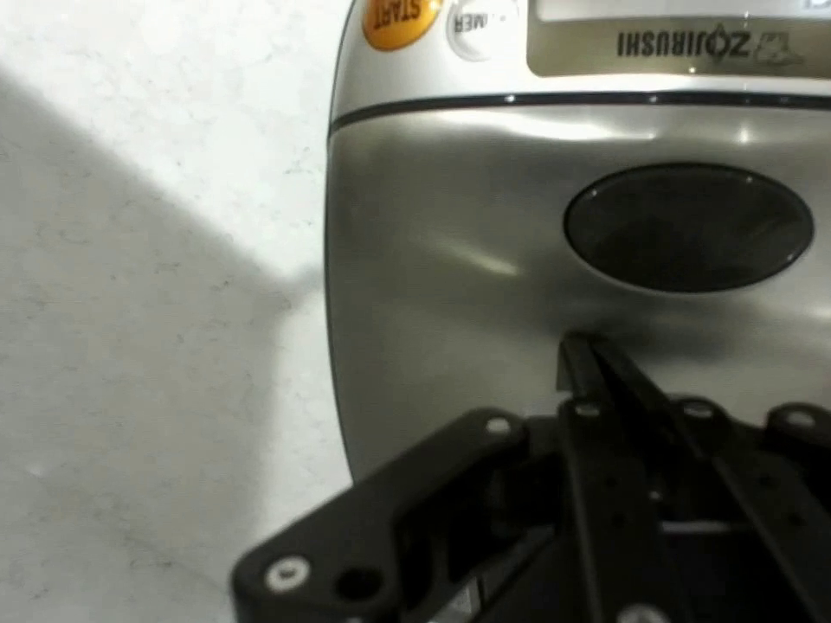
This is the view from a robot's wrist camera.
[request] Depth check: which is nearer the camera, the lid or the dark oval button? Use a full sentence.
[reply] Weighing the lid against the dark oval button for camera distance, the nearer is the dark oval button.
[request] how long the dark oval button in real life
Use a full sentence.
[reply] The estimate for the length of the dark oval button is 2.5 inches.
